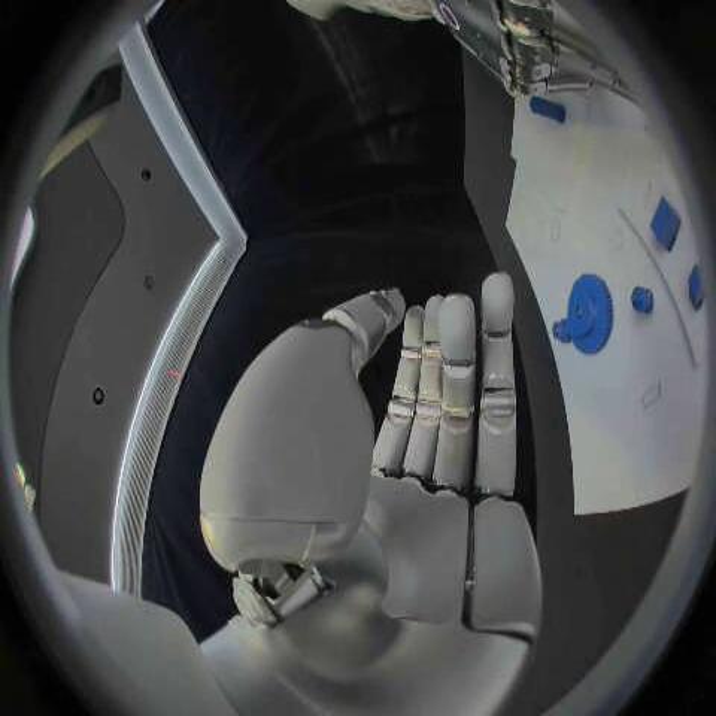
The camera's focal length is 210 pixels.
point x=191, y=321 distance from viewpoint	1056 mm
